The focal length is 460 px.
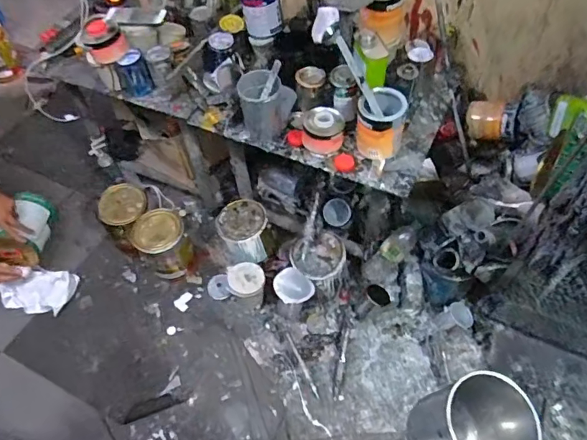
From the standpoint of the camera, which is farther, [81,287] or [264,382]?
[81,287]

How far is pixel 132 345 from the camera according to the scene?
1449 millimetres

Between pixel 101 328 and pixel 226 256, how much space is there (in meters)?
0.463

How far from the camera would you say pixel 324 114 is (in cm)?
110.6

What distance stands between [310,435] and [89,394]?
0.655m

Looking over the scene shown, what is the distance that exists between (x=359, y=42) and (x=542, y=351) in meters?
1.007

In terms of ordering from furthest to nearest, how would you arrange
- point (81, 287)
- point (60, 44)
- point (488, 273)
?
point (81, 287) > point (60, 44) > point (488, 273)

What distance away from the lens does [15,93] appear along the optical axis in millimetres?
2097

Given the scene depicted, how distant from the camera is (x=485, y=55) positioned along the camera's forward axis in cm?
124.3

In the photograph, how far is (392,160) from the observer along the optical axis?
1.110m

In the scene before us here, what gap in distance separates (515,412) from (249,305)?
1.226m

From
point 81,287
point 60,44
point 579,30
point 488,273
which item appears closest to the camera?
point 579,30

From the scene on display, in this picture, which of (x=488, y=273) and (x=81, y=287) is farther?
(x=81, y=287)

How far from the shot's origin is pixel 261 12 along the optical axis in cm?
121.8

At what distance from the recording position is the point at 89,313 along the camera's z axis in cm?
152.6

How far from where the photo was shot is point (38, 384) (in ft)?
4.536

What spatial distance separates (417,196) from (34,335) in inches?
49.94

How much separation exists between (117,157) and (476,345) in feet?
4.541

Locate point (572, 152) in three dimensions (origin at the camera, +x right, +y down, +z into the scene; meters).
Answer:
(0.551, -0.134, 0.908)

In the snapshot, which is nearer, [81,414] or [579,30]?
[579,30]

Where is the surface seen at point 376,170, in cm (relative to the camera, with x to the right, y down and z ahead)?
(19.8, -11.8, 110.9)

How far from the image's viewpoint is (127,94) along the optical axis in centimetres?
127.8

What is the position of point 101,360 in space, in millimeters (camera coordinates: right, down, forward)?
(-589, 430, 1423)
